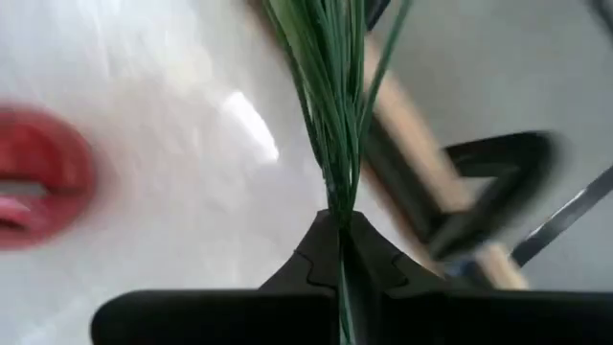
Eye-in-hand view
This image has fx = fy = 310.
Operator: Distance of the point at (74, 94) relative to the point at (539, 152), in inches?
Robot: 10.1 inches
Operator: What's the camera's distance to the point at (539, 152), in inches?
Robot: 6.5 inches
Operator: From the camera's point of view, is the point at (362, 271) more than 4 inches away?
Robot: no
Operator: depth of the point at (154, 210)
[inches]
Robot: 6.8 inches
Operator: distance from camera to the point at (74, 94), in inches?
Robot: 6.7 inches
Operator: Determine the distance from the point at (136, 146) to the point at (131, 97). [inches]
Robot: 1.1 inches
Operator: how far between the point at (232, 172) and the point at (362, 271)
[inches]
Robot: 4.9 inches
